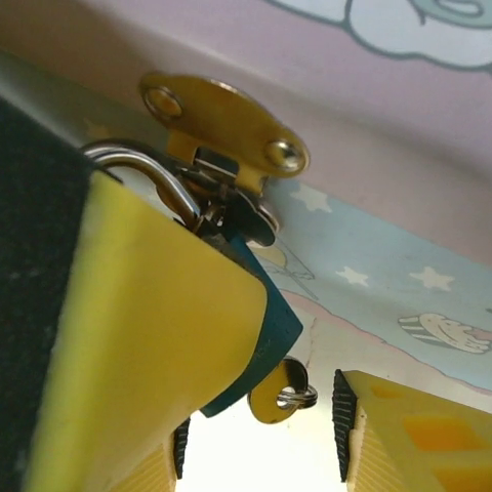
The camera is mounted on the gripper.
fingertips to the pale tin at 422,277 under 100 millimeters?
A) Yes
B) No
A
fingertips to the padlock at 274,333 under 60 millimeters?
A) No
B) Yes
B
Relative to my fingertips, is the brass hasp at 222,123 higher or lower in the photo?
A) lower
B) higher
B
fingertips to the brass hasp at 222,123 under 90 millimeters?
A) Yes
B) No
A
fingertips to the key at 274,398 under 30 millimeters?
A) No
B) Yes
B
